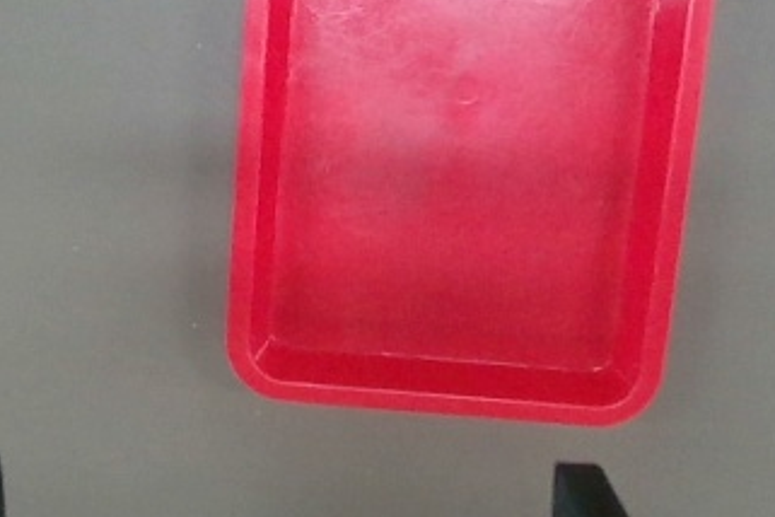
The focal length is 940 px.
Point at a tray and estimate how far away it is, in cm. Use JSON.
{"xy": [474, 71], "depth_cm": 56.2}
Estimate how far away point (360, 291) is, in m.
0.584
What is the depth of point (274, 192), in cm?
57.0
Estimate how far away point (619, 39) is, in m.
0.556
